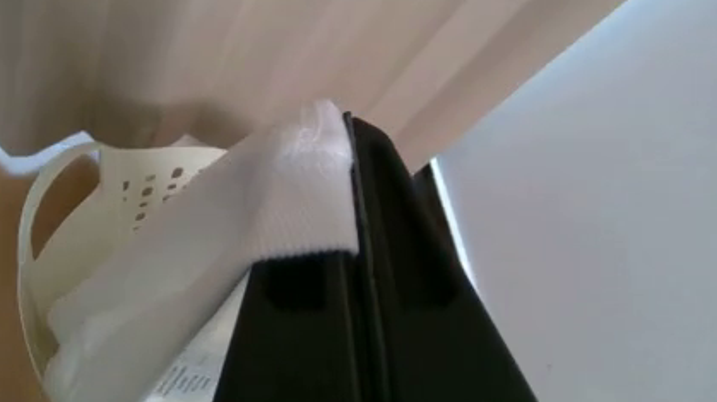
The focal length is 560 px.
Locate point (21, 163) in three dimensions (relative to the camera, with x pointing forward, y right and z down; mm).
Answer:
(872, -571, -62)

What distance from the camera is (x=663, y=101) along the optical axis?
2.691 feet

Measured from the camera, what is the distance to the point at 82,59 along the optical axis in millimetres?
750

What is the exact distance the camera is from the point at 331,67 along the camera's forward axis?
892 mm

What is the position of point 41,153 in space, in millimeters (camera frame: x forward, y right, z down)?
(899, -550, -81)

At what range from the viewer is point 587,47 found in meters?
0.921

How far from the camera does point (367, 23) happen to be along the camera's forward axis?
2.638 feet

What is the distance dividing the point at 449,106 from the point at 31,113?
72.7 centimetres

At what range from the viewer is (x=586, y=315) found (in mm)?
920

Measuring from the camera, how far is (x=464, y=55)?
93.9 centimetres

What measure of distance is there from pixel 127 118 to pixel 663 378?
87.9cm

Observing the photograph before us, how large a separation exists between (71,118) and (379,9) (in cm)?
53.3

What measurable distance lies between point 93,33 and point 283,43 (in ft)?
0.889

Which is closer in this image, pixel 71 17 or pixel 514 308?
pixel 71 17

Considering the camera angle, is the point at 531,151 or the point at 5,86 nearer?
the point at 5,86

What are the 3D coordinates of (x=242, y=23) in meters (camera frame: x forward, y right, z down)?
(0.741, -0.162, -0.247)

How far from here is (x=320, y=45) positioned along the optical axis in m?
0.827

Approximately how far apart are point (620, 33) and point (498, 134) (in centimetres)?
27.8

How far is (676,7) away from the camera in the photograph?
0.805 metres

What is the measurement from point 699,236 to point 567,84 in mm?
312
